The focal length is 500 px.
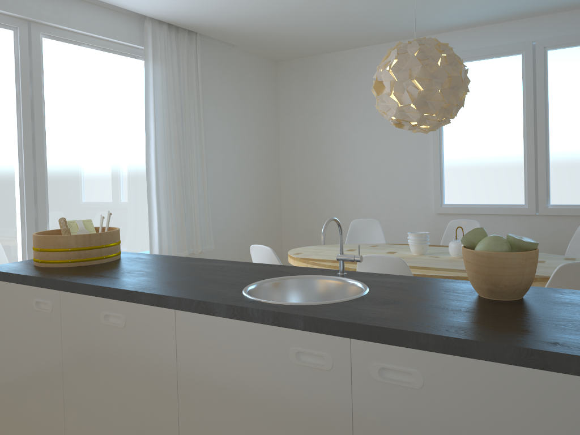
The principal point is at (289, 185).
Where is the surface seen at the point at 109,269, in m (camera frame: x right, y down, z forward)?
(-0.75, 0.35, 2.08)

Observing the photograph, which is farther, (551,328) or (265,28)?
(265,28)

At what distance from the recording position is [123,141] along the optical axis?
167 inches

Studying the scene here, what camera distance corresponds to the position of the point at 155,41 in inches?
173

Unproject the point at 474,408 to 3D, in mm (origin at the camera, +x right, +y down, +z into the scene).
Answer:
(399, 481, 1082)

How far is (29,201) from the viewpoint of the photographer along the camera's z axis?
352cm

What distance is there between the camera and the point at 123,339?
5.56 ft

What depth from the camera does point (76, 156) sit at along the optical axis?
3.87m

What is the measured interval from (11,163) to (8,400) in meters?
1.86

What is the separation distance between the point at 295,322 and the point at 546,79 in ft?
13.6

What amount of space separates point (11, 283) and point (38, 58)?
212 centimetres

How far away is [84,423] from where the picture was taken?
182 cm

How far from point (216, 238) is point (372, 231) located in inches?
62.4

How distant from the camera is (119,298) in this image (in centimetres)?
170

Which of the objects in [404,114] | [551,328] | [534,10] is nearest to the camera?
[551,328]

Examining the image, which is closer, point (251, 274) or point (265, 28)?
point (251, 274)

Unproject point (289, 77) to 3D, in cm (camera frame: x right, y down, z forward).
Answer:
(0, -130, 600)

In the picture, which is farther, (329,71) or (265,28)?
(329,71)

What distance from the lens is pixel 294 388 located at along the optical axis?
1.33 meters

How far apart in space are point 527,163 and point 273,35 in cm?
268

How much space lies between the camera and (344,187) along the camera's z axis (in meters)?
5.66

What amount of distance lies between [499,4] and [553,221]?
197 centimetres

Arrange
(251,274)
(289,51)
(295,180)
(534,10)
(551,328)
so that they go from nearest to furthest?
(551,328), (251,274), (534,10), (289,51), (295,180)
